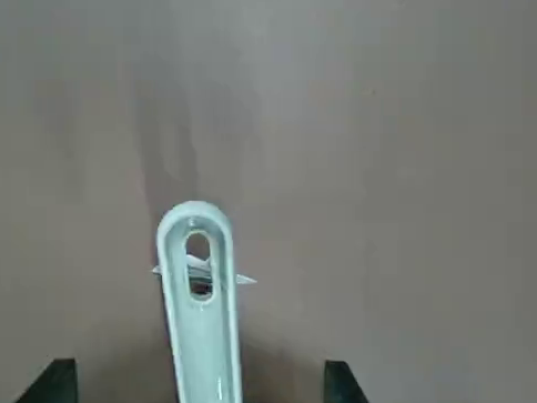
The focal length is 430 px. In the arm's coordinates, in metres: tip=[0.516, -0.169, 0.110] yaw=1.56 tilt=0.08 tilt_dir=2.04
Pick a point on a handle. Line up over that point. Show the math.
Handle: at (200, 321)
Going straight down, the gripper lands at: (203, 324)
Gap right in the image: about -0.002 m
Gap up in the image: about 0.002 m
Image right, in the arm's axes = (cos(yaw), sin(yaw)) = (cos(1.56), sin(1.56)) = (0.011, 1.000)
Image up, in the arm's axes = (-sin(yaw), cos(yaw)) = (-1.000, 0.011)
Move = gap right * image right + gap up * image up = -0.002 * (0.011, 1.000) + 0.002 * (-1.000, 0.011) = (-0.002, -0.002) m
Goal = tip + move = (0.516, -0.169) + (-0.002, -0.002) = (0.514, -0.171) m
Distance to move = sqrt((-0.002)^2 + (-0.002)^2) = 0.003 m
Lined up to begin with (within 0.02 m)? 0.003 < 0.02, so yes
